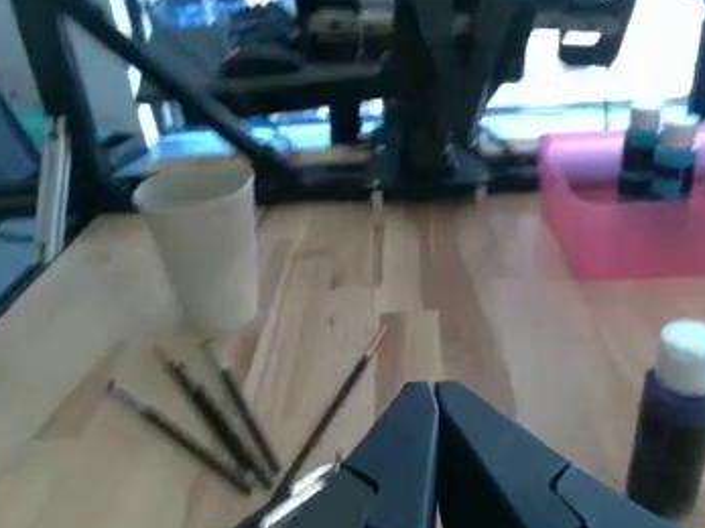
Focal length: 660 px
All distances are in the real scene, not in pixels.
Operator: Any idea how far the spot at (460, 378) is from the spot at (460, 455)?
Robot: 35.0 cm.
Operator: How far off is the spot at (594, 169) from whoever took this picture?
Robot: 64.5 cm.
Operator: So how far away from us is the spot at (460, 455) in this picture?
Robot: 8.2 cm.
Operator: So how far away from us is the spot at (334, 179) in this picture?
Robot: 69.1 cm.
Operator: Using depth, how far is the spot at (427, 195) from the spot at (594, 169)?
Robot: 16.6 cm.
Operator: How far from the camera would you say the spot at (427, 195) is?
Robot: 67.6 cm.
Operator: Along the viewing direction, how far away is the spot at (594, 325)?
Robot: 45.9 cm.
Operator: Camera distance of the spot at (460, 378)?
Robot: 42.3 cm.
